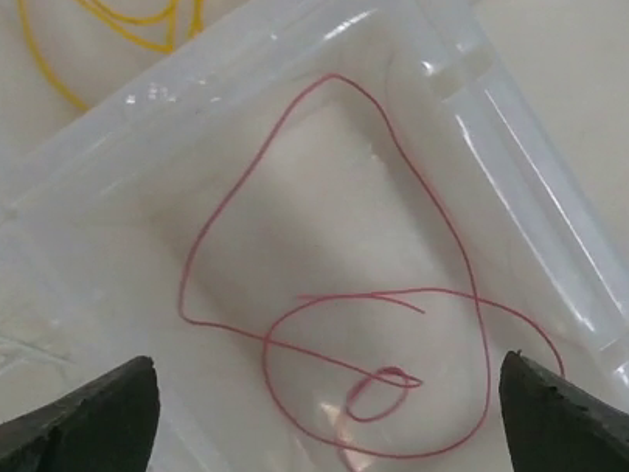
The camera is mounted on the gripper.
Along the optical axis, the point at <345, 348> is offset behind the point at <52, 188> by three inches.
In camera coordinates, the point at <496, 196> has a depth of seven inches.
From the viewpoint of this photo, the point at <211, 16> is nine inches away.
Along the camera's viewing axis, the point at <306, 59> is seven inches out.
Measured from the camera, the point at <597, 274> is six inches away.
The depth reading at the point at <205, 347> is ten inches.
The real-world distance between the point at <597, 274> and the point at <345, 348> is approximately four inches.
